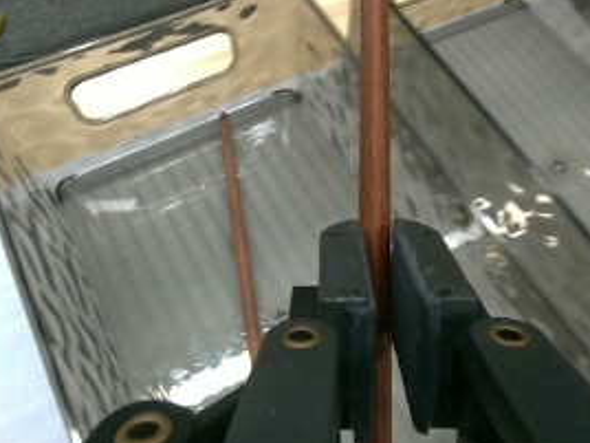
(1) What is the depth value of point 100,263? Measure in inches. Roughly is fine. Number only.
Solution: 10
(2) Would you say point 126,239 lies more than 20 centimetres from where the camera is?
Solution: yes
